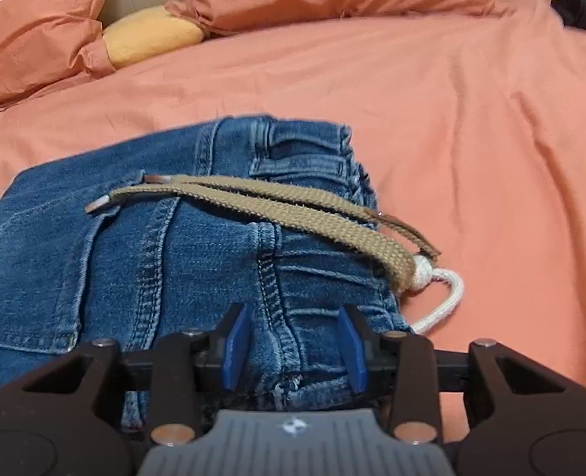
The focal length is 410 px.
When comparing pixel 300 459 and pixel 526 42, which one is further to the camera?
pixel 526 42

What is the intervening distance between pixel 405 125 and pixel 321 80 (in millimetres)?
149

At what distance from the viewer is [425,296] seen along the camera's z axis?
200mm

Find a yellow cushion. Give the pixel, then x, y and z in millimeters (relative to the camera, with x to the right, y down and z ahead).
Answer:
(153, 36), at (-269, -381, 681)

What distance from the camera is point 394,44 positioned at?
0.527 meters

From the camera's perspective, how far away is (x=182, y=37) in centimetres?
69.1

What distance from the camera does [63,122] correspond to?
1.625 feet

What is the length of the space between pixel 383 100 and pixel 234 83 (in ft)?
0.636

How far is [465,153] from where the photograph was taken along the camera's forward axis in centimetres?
29.4

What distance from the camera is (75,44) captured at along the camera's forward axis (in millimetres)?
659

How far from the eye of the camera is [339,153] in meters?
0.225

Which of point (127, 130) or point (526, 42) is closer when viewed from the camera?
point (127, 130)

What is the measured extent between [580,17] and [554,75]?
360 mm

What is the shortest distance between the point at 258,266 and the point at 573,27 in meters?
0.760

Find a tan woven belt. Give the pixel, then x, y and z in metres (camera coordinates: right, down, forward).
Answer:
(268, 199), at (-0.012, -0.018, 0.191)

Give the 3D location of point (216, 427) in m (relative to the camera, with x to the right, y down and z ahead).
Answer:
(-0.012, 0.030, 0.058)

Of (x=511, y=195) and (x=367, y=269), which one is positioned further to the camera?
(x=511, y=195)

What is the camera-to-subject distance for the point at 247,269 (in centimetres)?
16.9

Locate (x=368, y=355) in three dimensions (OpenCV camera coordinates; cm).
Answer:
(1.8, 2.8, 9.2)
